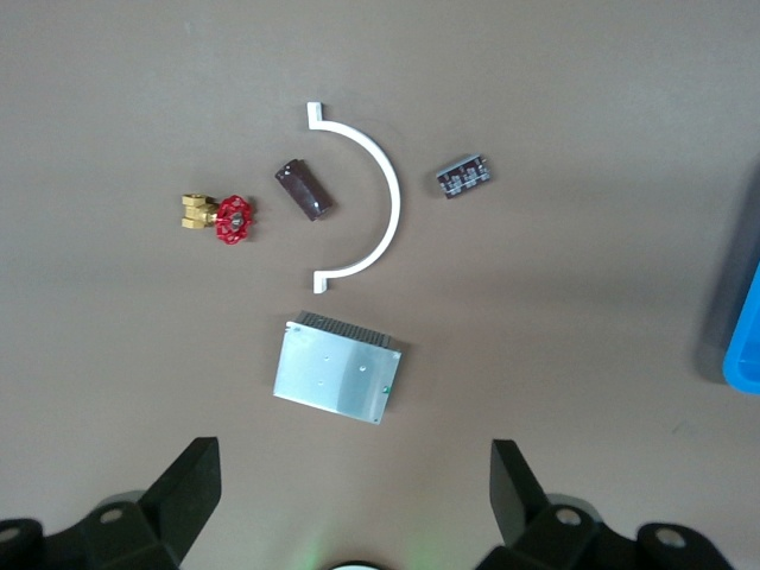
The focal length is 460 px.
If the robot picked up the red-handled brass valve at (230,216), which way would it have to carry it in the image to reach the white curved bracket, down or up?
up
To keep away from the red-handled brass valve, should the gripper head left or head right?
right
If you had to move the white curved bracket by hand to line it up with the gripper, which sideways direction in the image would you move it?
right
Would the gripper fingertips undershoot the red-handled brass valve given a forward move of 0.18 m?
yes
